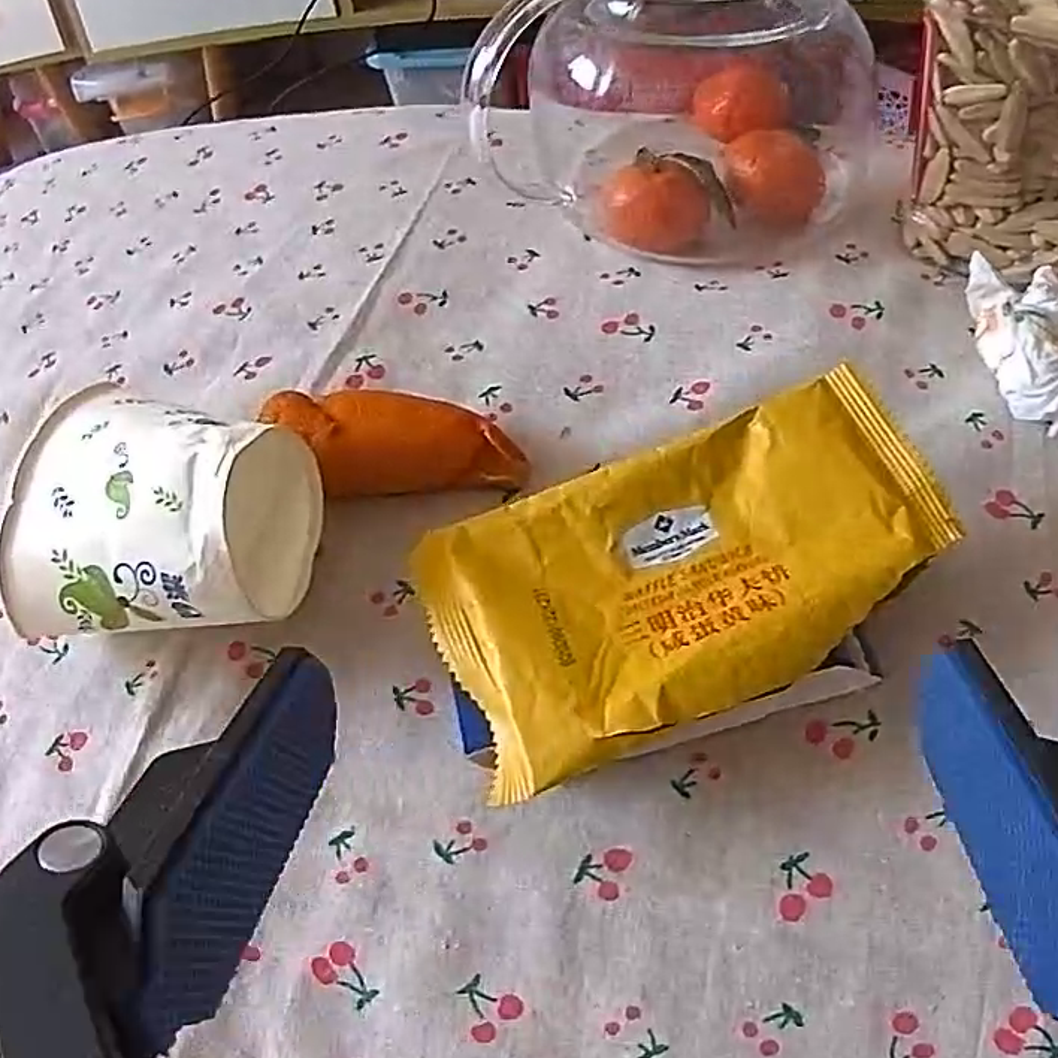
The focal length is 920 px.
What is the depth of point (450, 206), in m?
0.377
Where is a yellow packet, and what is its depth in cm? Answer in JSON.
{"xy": [674, 585], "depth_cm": 22.0}
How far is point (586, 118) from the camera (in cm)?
32.1
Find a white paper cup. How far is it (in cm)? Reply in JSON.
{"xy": [142, 510], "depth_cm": 21.2}
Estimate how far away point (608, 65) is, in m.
0.307
